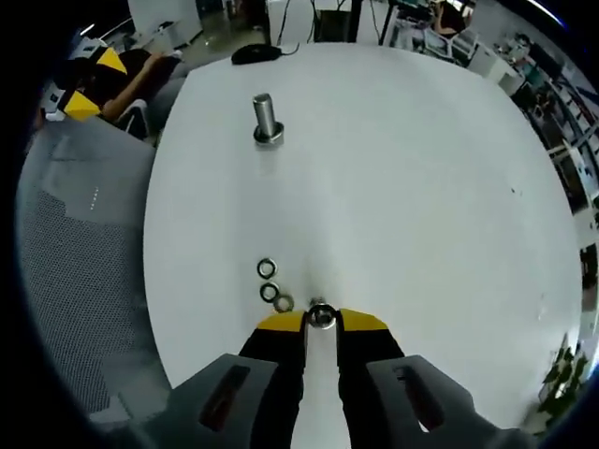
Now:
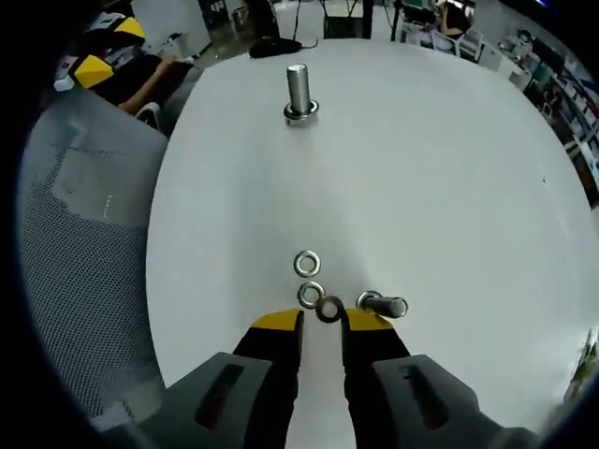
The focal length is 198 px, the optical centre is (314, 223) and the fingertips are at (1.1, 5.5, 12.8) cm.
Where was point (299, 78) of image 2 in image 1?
[264, 108]
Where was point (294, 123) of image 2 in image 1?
[262, 145]
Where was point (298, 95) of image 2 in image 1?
[264, 122]
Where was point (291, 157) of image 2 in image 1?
[259, 178]
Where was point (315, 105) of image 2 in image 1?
[282, 128]
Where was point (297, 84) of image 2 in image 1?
[263, 113]
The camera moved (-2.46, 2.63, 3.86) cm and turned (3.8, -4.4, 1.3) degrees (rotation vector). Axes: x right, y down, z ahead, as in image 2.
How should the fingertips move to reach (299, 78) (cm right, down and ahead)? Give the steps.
Match in image 1: (264, 108)
Lens distortion: too large to triangulate
Depth ≈ 13.9 cm
Right of the camera ≈ -1.4 cm
Down from the camera ≈ -12.8 cm
Offset = (right, down, depth) - fingertips = (-1.4, -12.8, 13.9) - (1.1, 5.5, 12.8) = (-2.5, -18.3, 1.1) cm
Between the fingers? no
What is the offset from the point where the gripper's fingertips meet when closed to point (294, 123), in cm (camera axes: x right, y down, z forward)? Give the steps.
Match in image 1: (262, 145)
Lens distortion: too large to triangulate
Depth ≈ 18.5 cm
Right of the camera ≈ -2.1 cm
Down from the camera ≈ -10.4 cm
Offset = (right, down, depth) - fingertips = (-2.1, -10.4, 18.5) - (1.1, 5.5, 12.8) = (-3.2, -15.9, 5.7) cm
Between the fingers? no
